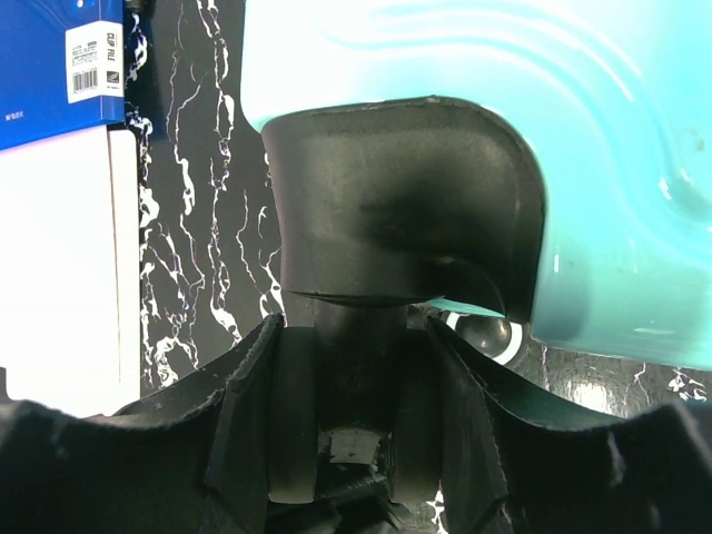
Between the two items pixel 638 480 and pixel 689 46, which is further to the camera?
pixel 689 46

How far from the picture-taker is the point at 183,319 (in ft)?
1.367

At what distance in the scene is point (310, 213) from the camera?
0.344 ft

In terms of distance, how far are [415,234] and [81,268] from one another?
18.50 inches

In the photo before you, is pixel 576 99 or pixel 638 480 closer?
pixel 638 480

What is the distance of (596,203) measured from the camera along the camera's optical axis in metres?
0.089

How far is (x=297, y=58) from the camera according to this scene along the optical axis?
0.099 meters

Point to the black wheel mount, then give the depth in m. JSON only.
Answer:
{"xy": [401, 200], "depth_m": 0.100}

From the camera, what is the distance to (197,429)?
0.233ft

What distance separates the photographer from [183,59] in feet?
1.321

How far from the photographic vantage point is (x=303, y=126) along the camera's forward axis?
0.101 m

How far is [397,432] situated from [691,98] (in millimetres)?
98

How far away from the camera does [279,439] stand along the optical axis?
11.3 cm

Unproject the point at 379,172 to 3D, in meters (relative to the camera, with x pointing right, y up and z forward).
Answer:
(0.004, 0.022, 0.099)

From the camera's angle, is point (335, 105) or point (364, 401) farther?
point (364, 401)

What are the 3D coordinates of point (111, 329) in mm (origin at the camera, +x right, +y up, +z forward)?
(-258, -60, 448)

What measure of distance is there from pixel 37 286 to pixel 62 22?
0.277 meters

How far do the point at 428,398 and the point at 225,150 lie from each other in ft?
1.106
